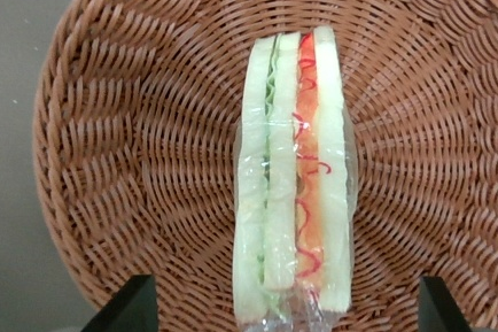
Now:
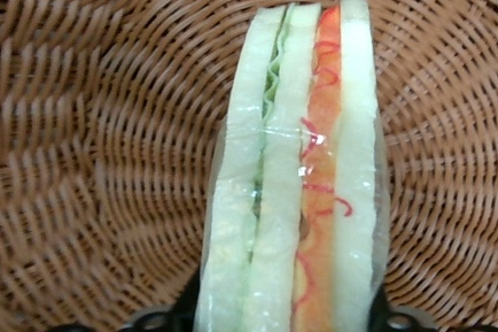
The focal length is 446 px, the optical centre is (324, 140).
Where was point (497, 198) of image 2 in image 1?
[446, 164]
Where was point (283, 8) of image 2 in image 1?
[274, 37]
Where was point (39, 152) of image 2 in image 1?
[102, 158]
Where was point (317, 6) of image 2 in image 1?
[297, 34]
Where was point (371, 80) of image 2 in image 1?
[338, 84]
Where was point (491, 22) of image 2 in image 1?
[428, 33]
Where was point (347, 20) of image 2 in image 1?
[319, 42]
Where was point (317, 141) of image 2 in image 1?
[304, 127]
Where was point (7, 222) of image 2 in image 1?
[85, 210]
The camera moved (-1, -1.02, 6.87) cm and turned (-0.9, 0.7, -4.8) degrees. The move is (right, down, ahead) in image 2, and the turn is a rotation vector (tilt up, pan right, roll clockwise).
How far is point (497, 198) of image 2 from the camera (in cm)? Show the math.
In image 1: (446, 164)
Lens distortion: small
Without the rotation = (446, 164) rotated by (0.9, -0.7, 4.8) degrees = (438, 167)
Shift in x = 438 − 497 = -59 px
Pixels from centre = 438 − 324 = 114 px
Depth = (focal length × move right − pixels from centre × move ahead) / shift = (446 × (-1) − 114 × 6.87) / (-59) = (-446 − 783.18) / (-59) = -1229.18 / (-59) = 20.8 cm
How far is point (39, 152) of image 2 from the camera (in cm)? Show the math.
In image 1: (102, 158)
Lens distortion: small
Without the rotation = (102, 158) rotated by (0.9, -0.7, 4.8) degrees = (95, 132)
Shift in x = 95 − 39 = 56 px
Pixels from centre = 95 − 324 = -229 px
Depth = (focal length × move right − pixels from centre × move ahead) / shift = (446 × (-1) − (-229) × 6.87) / 56 = (-446 − (-1573.23)) / 56 = 1127.23 / 56 = 20.1 cm
